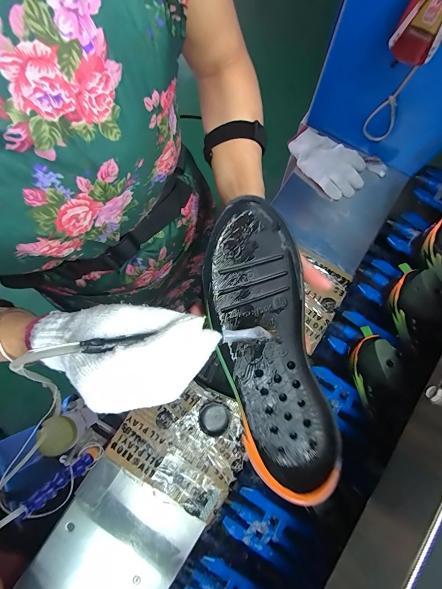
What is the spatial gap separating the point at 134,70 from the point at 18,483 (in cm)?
111.2

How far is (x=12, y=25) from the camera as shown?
142 millimetres

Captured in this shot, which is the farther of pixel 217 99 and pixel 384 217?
pixel 384 217

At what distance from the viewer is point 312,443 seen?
0.890 ft

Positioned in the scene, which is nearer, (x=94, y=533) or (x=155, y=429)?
(x=155, y=429)

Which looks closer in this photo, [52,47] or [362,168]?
[52,47]

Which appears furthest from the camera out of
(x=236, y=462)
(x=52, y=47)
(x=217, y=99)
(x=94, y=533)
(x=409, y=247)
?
(x=94, y=533)

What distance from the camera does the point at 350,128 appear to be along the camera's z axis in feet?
2.159

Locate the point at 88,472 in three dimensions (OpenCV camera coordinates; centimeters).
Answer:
(-25.5, 34.3, 56.3)

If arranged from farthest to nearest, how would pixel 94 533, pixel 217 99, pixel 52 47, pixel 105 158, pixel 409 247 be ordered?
pixel 94 533
pixel 409 247
pixel 217 99
pixel 105 158
pixel 52 47

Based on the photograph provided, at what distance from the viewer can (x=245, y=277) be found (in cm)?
29.9

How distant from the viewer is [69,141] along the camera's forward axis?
184mm

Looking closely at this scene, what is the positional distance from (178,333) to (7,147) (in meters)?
0.159

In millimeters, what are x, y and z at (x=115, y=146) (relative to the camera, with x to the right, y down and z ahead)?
(-73, -102, 203)

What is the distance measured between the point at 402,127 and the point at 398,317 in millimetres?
403

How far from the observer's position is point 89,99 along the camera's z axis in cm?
17.7

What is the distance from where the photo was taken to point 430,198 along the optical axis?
686 millimetres

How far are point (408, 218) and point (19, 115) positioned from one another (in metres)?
0.771

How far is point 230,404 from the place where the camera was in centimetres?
57.7

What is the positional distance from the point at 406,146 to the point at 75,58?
0.699 metres

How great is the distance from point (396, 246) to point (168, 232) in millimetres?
548

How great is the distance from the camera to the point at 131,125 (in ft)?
0.669

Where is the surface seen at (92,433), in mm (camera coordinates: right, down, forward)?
(-274, 297, 624)
